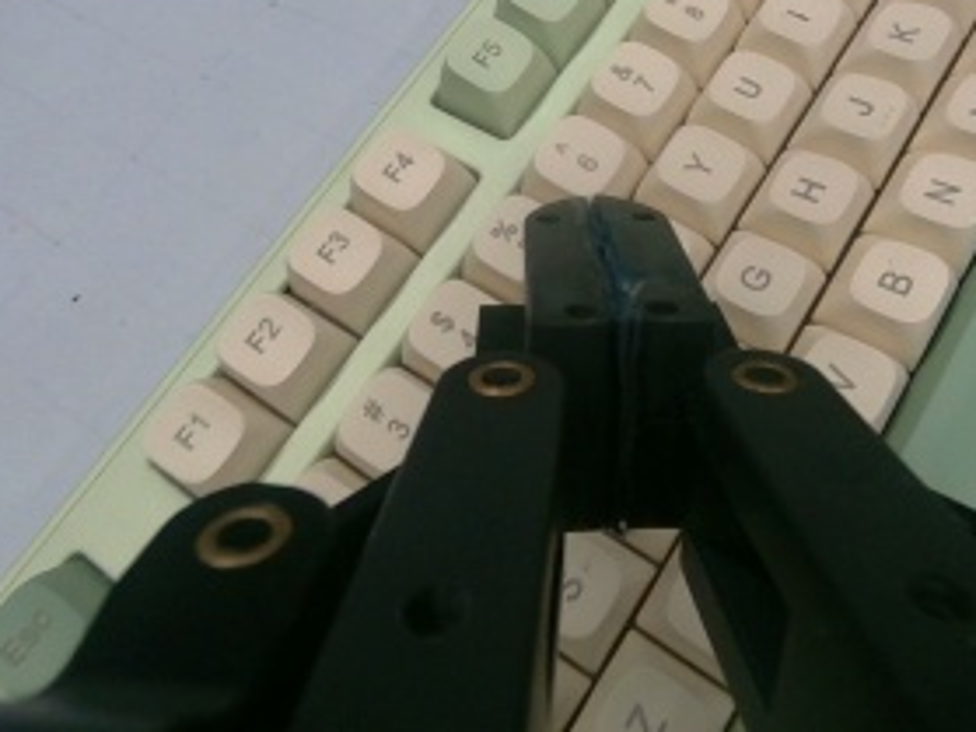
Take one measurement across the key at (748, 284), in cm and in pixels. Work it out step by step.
Physical size ≈ 1.7 cm
Edges: (713, 263), (803, 317)
Size in the image = √((803 - 713)² + (317 - 263)²) = 105 px
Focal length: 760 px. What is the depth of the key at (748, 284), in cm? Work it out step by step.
Distance from the camera = focal length · physical size / size in the image = 760 · 1.7 / 105 = 12.3 cm
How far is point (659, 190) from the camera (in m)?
0.133
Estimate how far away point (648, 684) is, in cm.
10.3
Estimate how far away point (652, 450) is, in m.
0.088
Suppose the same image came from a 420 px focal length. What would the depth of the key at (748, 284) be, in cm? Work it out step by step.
Distance from the camera = focal length · physical size / size in the image = 420 · 1.7 / 105 = 6.8 cm
